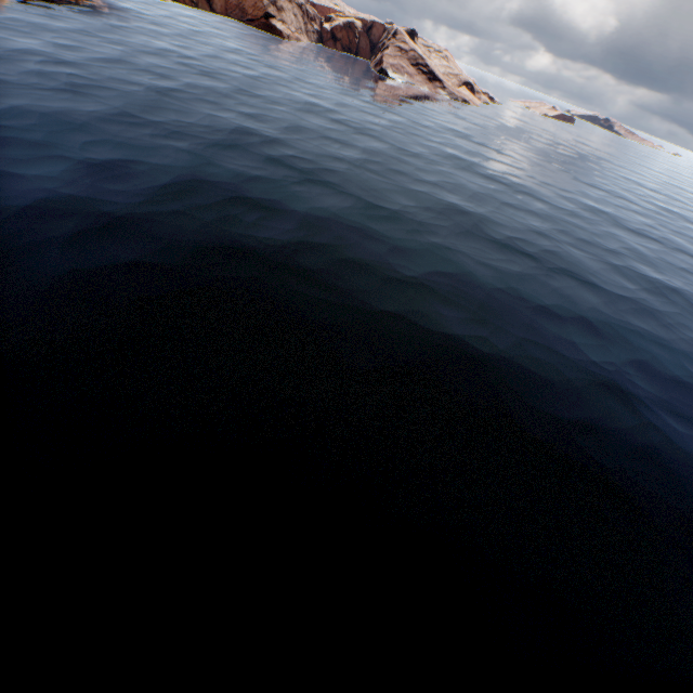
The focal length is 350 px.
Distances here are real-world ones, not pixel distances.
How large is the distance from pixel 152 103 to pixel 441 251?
27908 millimetres

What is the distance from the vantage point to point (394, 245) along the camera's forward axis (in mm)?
22891

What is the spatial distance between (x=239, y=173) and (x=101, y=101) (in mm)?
13877

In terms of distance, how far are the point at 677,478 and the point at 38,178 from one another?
32.8 meters

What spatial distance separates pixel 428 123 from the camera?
2297 inches

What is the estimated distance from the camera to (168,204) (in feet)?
62.6

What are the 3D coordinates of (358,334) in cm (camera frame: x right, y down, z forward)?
(56, -56, 1566)

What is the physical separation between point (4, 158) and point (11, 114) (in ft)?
22.1

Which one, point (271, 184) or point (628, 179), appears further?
point (628, 179)

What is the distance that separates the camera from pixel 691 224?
57.0 metres

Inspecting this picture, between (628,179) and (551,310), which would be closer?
(551,310)

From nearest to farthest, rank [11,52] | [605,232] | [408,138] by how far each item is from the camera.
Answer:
[11,52] → [605,232] → [408,138]

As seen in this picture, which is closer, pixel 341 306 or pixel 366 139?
pixel 341 306

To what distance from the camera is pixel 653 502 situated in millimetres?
13211

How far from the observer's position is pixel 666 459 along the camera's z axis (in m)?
15.1

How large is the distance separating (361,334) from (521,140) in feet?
269

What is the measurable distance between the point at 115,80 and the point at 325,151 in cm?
1975

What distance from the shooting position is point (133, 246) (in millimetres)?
15758

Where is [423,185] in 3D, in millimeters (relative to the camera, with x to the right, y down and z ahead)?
(7520, -15619, 33656)

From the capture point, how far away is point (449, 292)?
802 inches

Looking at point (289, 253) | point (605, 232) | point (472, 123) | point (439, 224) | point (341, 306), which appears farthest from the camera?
point (472, 123)

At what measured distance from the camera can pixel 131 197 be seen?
1855 centimetres

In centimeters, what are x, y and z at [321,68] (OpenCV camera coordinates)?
(-519, -5666, 7069)
